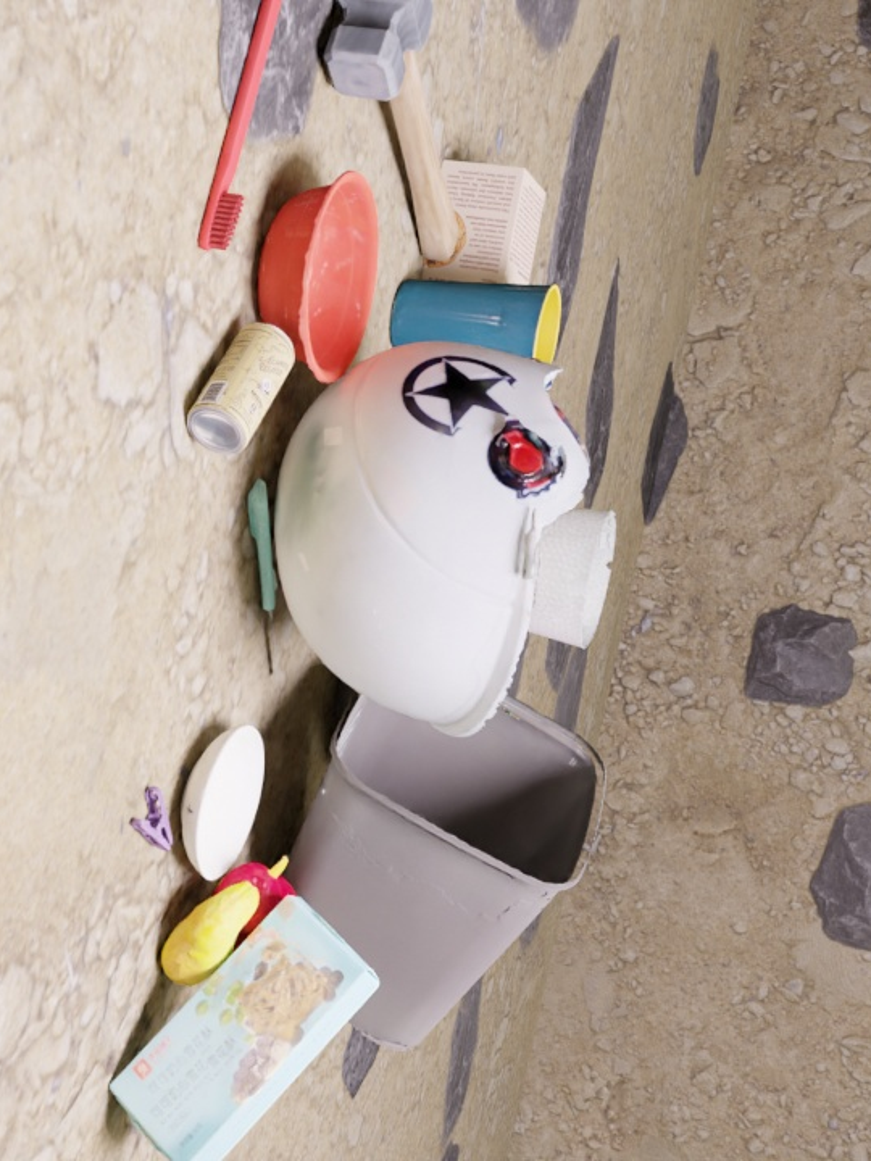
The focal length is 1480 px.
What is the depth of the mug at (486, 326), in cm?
117.4
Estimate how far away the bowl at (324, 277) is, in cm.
92.7
